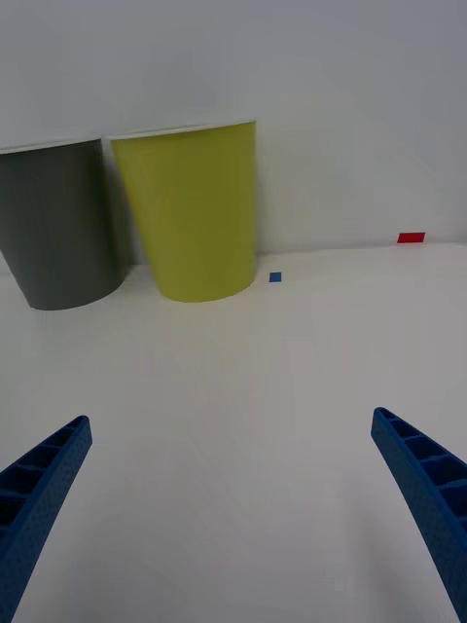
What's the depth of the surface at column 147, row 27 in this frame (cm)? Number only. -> 52.9
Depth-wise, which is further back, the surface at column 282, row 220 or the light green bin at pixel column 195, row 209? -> surface at column 282, row 220
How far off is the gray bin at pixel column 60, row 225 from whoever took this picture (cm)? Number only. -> 51.8
